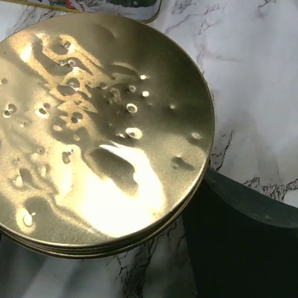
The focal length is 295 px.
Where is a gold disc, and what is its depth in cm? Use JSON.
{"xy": [85, 136], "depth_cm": 8.7}
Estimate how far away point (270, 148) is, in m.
0.156
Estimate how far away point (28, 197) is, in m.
0.080
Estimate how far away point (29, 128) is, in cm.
8.9
